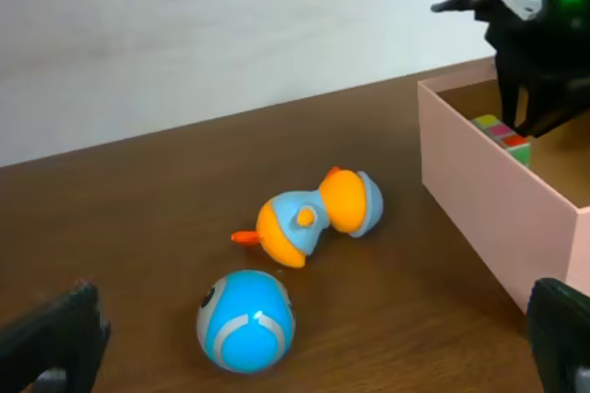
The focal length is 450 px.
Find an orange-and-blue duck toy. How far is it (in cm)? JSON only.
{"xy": [341, 207], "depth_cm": 34.7}
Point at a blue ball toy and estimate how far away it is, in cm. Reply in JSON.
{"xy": [244, 315], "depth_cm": 24.9}
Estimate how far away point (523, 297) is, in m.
0.278
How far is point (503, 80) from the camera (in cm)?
33.1
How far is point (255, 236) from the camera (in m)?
0.357
